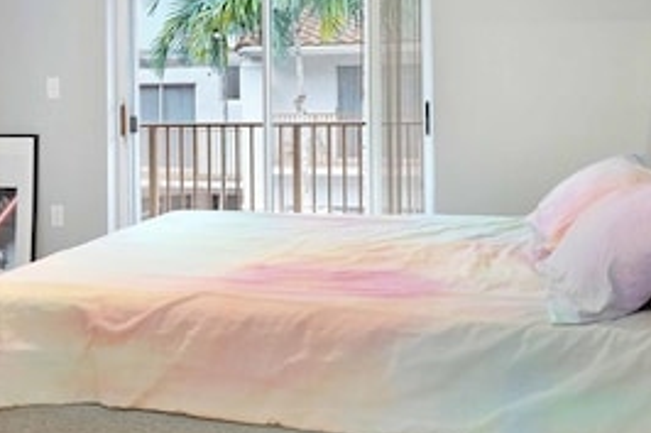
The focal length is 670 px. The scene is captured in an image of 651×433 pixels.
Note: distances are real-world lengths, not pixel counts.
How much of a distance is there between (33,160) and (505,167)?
2.72m

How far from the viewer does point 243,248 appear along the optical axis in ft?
7.19

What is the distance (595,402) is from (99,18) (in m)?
3.35

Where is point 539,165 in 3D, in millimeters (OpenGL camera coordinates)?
(1050, 279, -3470)

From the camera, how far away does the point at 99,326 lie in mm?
1628

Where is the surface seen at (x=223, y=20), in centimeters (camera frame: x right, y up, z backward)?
(-71, 137, -449)

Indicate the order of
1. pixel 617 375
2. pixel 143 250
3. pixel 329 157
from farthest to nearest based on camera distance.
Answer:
pixel 329 157
pixel 143 250
pixel 617 375

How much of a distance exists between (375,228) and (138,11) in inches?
91.1

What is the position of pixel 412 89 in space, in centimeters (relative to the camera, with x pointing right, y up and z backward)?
(45, 69, -356)

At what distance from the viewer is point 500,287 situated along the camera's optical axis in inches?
70.5

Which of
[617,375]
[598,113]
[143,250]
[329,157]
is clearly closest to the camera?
[617,375]

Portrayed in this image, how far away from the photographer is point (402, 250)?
2.20m

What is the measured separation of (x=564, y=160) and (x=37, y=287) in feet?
8.57

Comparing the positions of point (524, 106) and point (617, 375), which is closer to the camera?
point (617, 375)

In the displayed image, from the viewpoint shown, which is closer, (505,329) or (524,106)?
(505,329)

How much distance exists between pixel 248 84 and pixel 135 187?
1.26 metres

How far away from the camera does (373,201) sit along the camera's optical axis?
12.1 ft

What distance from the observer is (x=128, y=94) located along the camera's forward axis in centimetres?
393

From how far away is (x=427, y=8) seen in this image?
11.3ft

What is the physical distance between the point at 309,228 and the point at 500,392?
1183 millimetres

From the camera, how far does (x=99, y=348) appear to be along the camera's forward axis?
5.34 ft

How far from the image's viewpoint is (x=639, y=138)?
3358 millimetres

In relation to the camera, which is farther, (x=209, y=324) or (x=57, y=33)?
(x=57, y=33)
